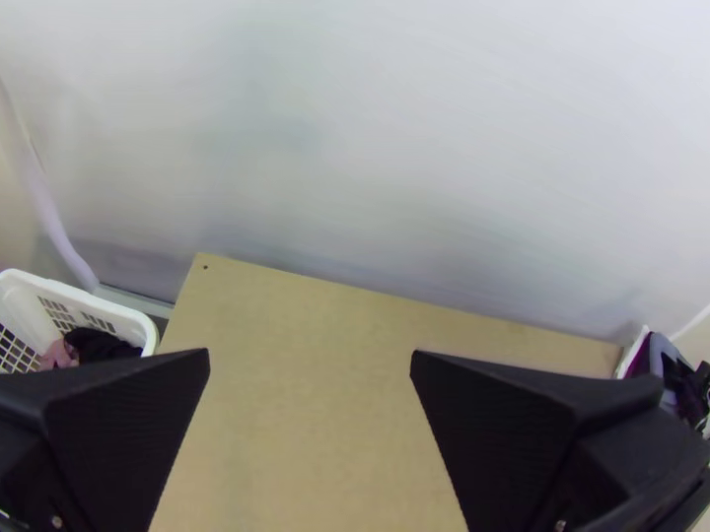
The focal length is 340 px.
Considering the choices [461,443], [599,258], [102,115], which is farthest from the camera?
[599,258]

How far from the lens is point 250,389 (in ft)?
1.392

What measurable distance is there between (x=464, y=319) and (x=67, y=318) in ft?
2.475

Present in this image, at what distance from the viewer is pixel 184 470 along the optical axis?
33.5cm

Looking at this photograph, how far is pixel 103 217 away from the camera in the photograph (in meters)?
0.535

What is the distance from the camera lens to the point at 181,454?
346 millimetres

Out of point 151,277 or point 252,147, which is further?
point 151,277

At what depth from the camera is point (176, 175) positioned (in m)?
0.467

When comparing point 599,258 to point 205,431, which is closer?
point 205,431

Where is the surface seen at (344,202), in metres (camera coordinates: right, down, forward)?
(-0.015, -0.097, 0.513)

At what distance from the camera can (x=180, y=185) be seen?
1.589 ft

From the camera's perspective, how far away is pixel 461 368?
0.265 feet

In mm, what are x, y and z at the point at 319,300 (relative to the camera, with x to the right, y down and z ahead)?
(-56, 55, 533)

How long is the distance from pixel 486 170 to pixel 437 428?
434mm

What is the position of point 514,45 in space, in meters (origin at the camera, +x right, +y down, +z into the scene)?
(0.188, -0.244, 0.293)

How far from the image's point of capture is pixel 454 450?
80mm

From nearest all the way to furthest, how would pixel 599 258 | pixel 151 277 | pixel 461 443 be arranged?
pixel 461 443, pixel 599 258, pixel 151 277

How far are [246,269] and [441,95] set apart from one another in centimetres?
39.2

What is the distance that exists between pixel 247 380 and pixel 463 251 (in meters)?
0.414

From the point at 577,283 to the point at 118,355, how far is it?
0.914 m

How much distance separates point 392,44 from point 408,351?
1.404ft

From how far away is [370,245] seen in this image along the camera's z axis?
1.916ft

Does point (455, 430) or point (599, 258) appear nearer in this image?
point (455, 430)
